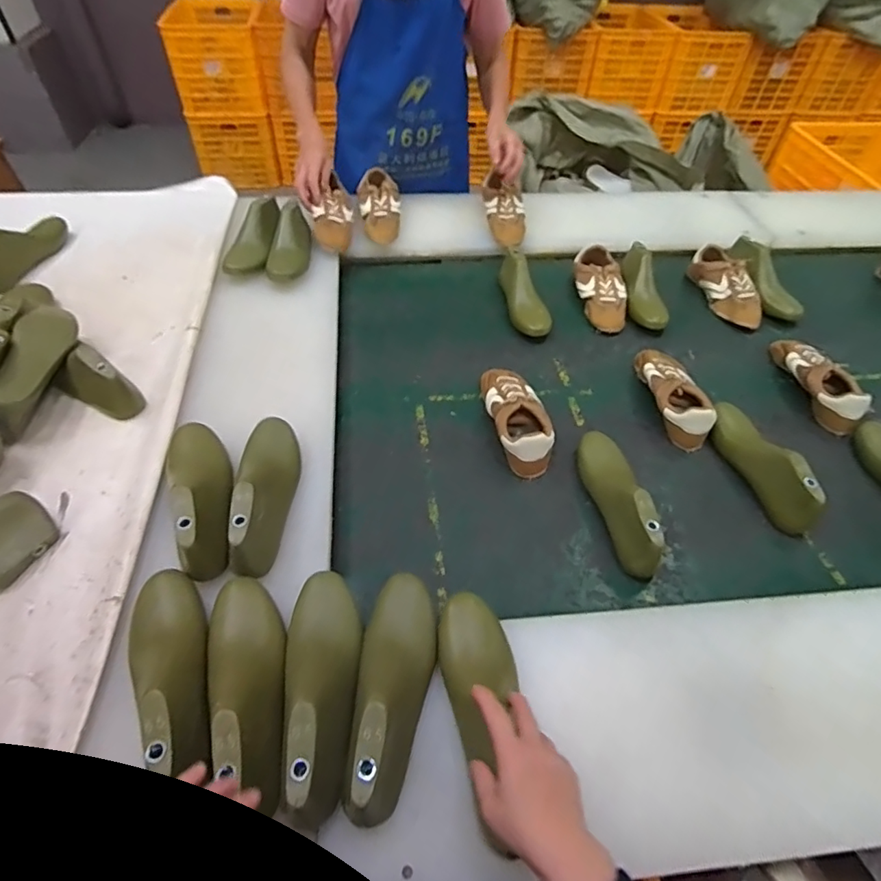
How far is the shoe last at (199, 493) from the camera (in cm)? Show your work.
Edge pixels: (190, 423), (214, 578)
Actual size across the view ≈ 20.3 cm
Apparent size = sqrt((214 - 190)^2 + (578 - 423)^2) = 157 px
Focal length ≈ 520 px
Depth = focal length * actual size / apparent size = 520 * 20.3 / 157 = 67.2 cm
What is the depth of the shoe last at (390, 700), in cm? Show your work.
Edge pixels: (409, 574), (373, 826)
Actual size across the view ≈ 25.6 cm
Apparent size = sqrt((409 - 373)^2 + (826 - 574)^2) = 255 px
Depth = focal length * actual size / apparent size = 520 * 25.6 / 255 = 52.2 cm
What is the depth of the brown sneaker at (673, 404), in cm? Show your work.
Edge pixels: (649, 348), (699, 449)
Actual size across the view ≈ 19.5 cm
Apparent size = sqrt((699 - 649)^2 + (449 - 348)^2) = 113 px
Depth = focal length * actual size / apparent size = 520 * 19.5 / 113 = 89.7 cm
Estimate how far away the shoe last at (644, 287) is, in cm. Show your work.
Edge pixels: (633, 243), (658, 332)
Actual size across the view ≈ 19.4 cm
Apparent size = sqrt((658 - 633)^2 + (332 - 243)^2) = 92 px
Depth = focal length * actual size / apparent size = 520 * 19.4 / 92 = 109.7 cm
